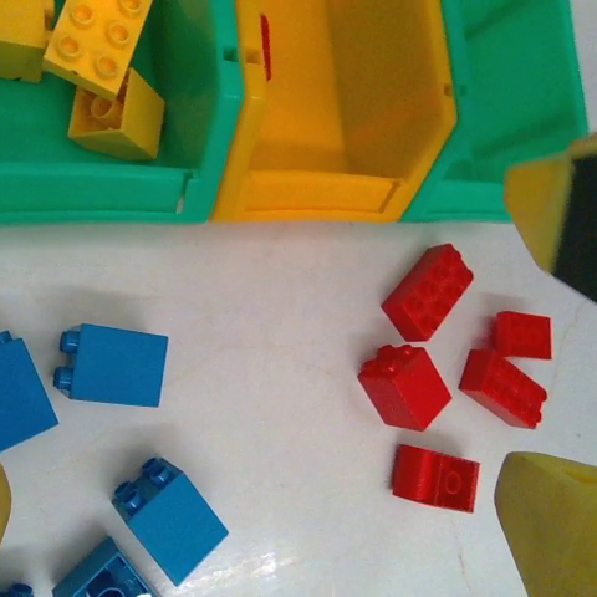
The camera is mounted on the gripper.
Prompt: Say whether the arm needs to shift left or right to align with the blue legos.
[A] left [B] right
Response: [A]

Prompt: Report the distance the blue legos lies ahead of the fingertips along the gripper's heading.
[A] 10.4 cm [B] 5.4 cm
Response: [A]

